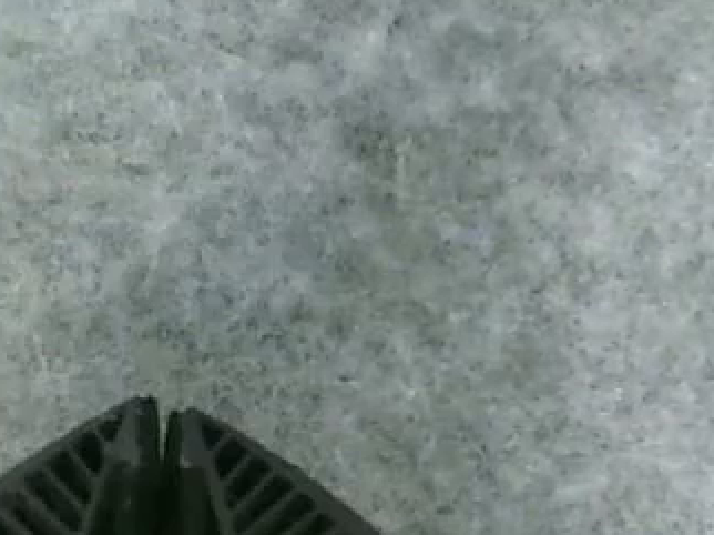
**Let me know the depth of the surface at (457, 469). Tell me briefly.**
Estimated at 15 centimeters.

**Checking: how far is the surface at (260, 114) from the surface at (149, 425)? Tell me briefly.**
Just about 5 centimeters.

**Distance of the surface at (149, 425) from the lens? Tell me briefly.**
Somewhere near 13 centimeters.

